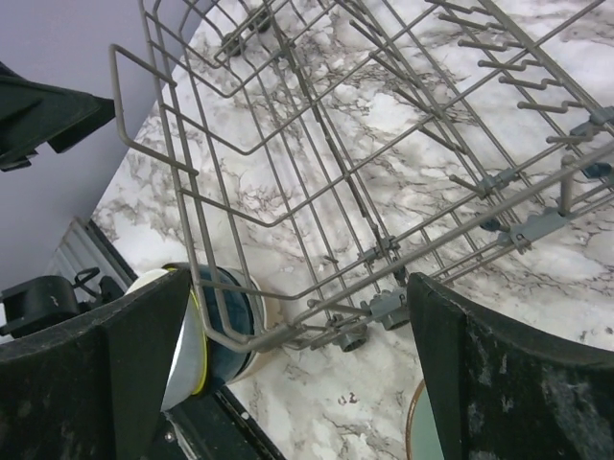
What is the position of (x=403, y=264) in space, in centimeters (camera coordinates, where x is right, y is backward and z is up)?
(4.9, -19.7, -1.6)

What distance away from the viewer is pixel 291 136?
0.48m

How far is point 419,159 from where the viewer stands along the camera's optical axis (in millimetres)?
380

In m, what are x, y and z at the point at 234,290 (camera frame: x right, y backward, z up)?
(-0.061, -0.305, -0.047)

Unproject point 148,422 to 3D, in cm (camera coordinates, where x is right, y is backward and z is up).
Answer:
(-5.0, -11.5, -5.9)

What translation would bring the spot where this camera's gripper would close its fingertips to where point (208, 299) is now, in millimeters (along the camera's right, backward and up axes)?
(-76, -156, -35)

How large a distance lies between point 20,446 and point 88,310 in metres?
0.51

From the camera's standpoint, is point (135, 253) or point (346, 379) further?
point (135, 253)

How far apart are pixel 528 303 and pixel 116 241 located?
1.973ft

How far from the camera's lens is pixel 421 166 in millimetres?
378

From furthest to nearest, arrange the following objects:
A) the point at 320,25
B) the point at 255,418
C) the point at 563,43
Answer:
1. the point at 320,25
2. the point at 255,418
3. the point at 563,43

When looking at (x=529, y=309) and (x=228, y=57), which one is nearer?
(x=529, y=309)

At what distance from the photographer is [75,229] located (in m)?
0.71

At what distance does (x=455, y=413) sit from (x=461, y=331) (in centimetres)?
2.5

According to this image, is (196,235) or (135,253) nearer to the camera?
(196,235)

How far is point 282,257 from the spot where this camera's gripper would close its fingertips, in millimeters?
291

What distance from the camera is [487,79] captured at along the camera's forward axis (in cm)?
36.2

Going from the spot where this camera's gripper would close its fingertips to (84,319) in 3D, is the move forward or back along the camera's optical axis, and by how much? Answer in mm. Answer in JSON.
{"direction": "back", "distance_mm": 52}

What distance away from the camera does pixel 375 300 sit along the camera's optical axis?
28.8 centimetres

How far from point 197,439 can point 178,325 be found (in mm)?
364

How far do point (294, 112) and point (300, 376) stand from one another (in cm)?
32.2

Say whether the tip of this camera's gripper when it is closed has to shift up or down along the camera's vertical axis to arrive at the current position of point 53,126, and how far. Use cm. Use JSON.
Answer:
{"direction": "up", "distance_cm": 9.7}

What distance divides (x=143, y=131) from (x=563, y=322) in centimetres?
68.1

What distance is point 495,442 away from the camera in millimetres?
79

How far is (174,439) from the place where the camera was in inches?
17.64

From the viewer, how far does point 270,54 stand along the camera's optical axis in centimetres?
53.8

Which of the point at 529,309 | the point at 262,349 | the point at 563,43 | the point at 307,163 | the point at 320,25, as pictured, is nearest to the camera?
the point at 262,349
